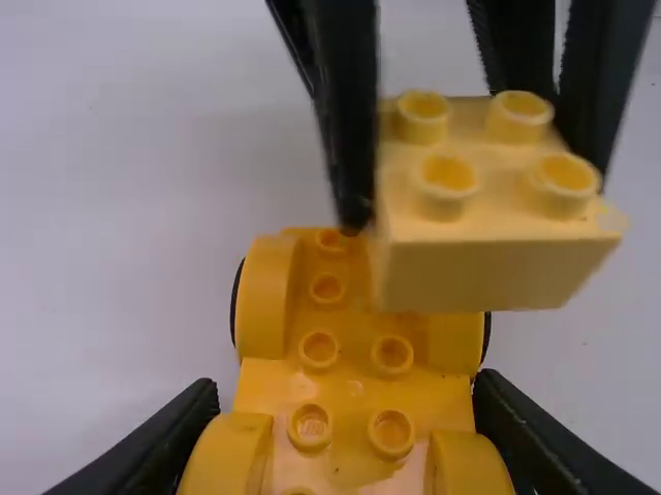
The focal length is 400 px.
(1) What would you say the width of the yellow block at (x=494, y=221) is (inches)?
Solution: around 1.2 in
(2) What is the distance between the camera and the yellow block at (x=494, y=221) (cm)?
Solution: around 5.5 cm
